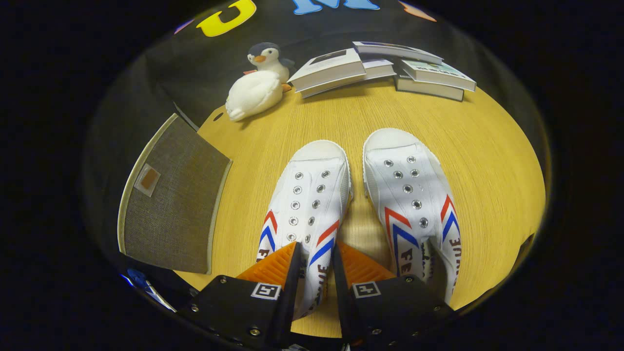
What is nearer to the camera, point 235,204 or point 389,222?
point 389,222

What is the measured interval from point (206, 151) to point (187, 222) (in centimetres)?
14.9

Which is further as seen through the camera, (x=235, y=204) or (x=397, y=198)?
(x=235, y=204)

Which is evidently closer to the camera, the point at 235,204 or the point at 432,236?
the point at 432,236

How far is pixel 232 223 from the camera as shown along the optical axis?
9.21 inches

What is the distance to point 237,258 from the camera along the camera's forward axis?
0.648ft

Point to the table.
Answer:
(487, 161)

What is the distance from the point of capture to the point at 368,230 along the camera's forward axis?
165mm

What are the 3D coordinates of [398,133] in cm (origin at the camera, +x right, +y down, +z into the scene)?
(9.3, -6.3, 15.8)

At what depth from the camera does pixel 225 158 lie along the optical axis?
293 millimetres

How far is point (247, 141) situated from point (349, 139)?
239 mm

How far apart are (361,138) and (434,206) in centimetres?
16.3

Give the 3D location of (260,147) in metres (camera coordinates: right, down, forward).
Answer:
(-0.115, -0.079, 0.307)

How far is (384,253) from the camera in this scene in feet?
0.473

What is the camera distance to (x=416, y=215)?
10.7 centimetres

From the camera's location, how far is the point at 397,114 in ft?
0.758

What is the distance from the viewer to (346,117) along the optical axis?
0.869 feet

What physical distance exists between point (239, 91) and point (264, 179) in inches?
11.28
